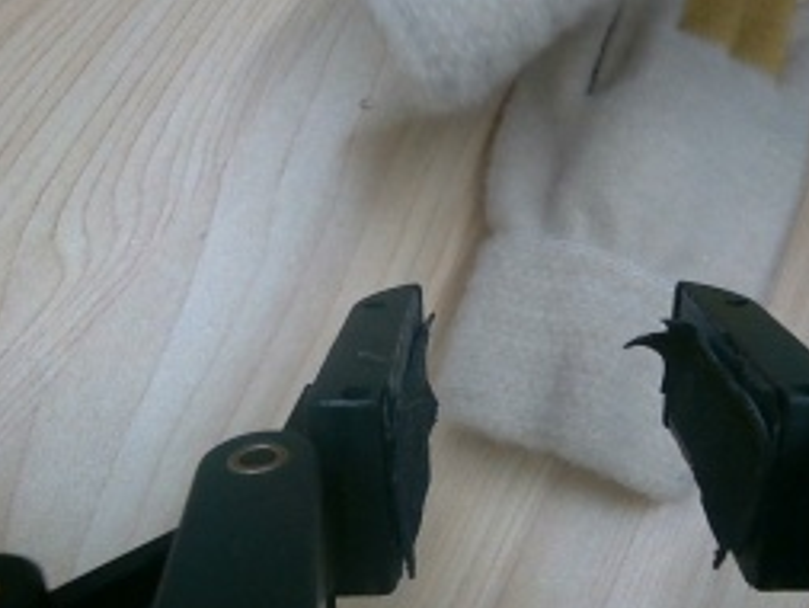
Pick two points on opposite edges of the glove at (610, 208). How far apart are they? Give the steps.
Actual size ≈ 8.6 cm
Opposite edges: (489, 168), (774, 263)
Size in the image = √((774 − 489)² + (263 − 168)²) = 300 px
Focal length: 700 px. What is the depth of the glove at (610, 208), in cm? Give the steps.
Distance = focal length × actual size / size in the image = 700 × 8.6 / 300 = 20.1 cm
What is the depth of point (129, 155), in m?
0.195
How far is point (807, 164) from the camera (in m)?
0.217
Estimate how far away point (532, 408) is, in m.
0.166
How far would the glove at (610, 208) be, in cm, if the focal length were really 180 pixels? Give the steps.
Distance = focal length × actual size / size in the image = 180 × 8.6 / 300 = 5.2 cm
